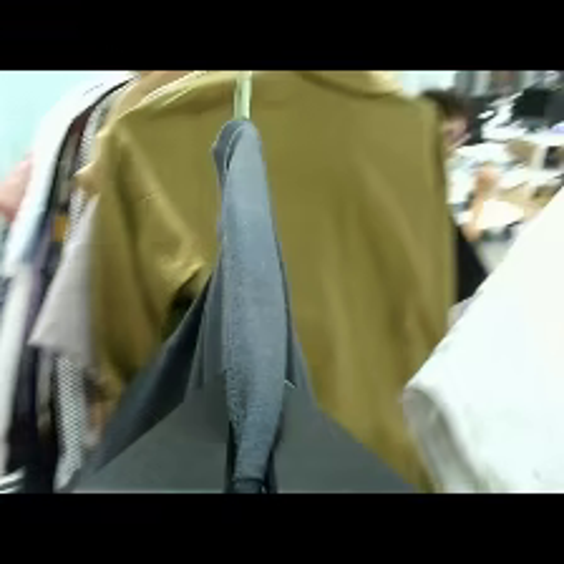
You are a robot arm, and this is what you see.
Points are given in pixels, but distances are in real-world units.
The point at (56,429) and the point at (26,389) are 68 mm apart.
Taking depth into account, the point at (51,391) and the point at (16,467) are 159 mm apart.
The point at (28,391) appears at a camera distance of 769 mm.
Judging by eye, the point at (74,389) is 729 mm from the camera.
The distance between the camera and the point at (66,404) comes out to 737 mm.
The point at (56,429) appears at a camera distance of 764 mm.
